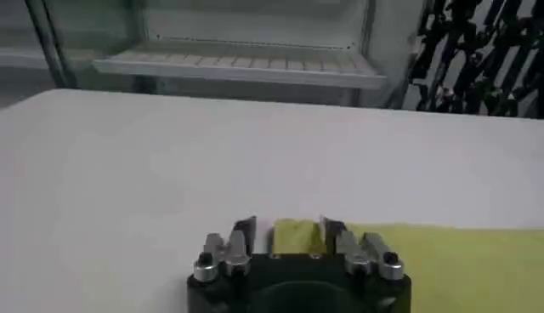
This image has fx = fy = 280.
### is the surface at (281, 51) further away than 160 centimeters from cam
Nope

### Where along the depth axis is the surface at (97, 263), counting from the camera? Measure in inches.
Approx. 7.6 inches

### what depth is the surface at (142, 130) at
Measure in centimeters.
Approx. 35.1 centimeters

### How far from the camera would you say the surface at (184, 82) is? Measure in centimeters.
Approx. 122.9 centimeters

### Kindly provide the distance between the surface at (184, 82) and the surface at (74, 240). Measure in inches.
Approx. 44.2 inches

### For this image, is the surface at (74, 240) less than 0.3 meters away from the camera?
Yep

